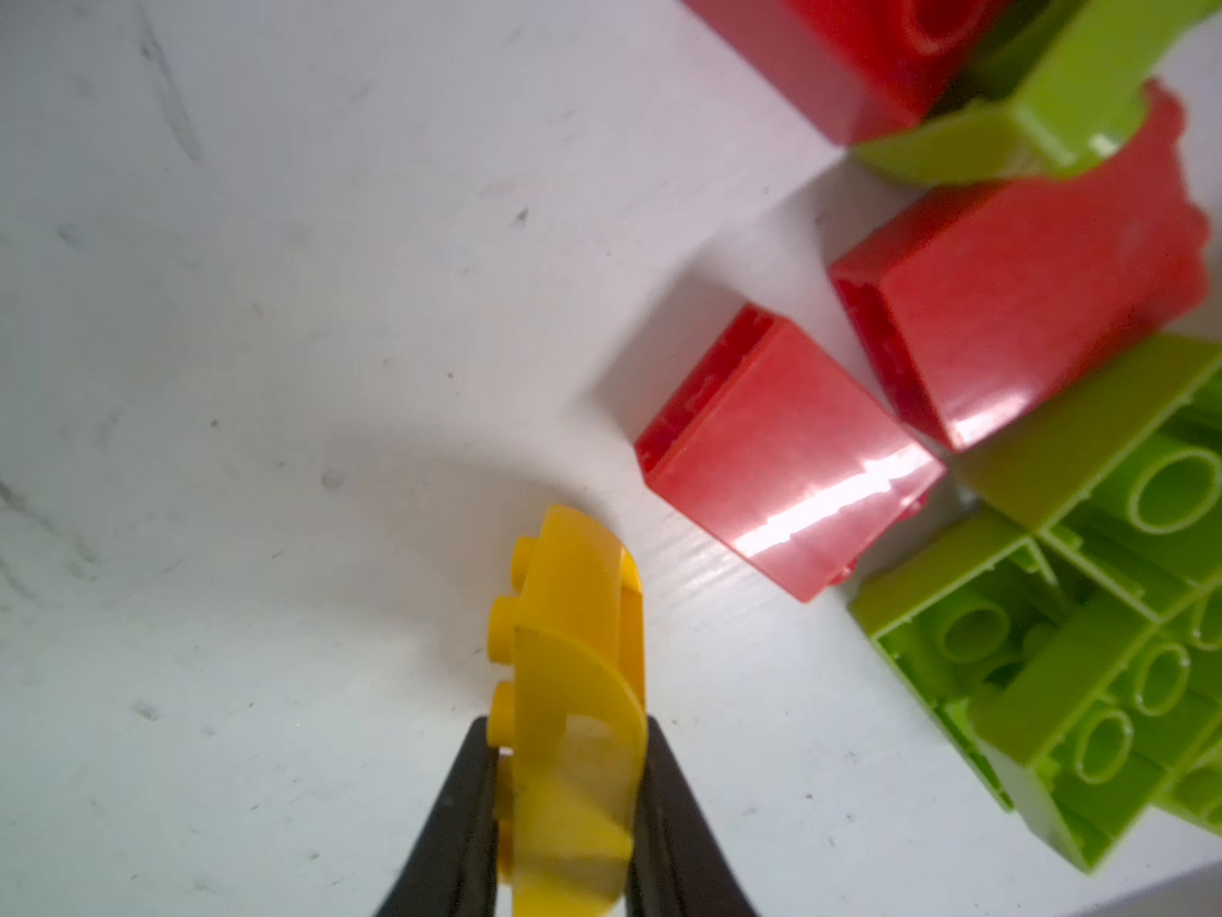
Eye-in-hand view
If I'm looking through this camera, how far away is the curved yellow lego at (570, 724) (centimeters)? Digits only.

7.2

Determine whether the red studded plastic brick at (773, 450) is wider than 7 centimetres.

no

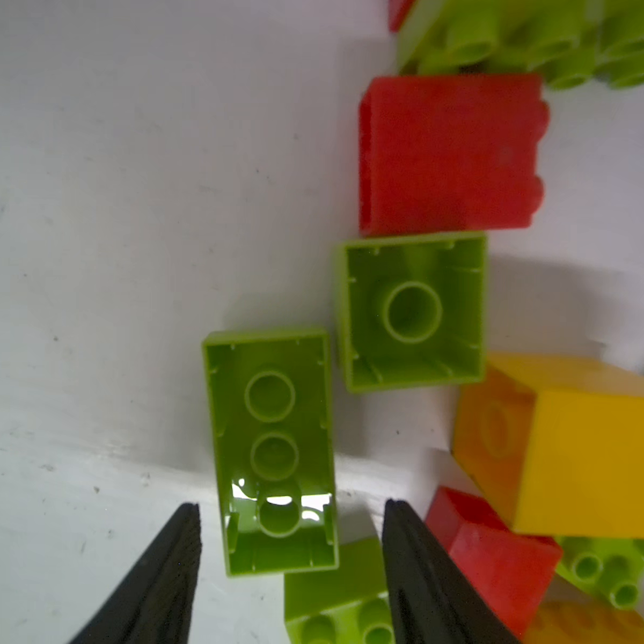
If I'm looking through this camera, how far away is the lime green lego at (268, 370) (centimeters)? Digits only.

9.0

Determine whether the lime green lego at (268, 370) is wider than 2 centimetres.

yes

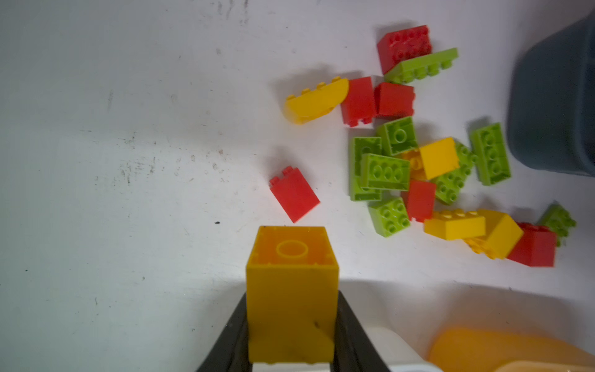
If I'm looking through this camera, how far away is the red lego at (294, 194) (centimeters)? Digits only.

19.4

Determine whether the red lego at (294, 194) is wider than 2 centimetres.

yes

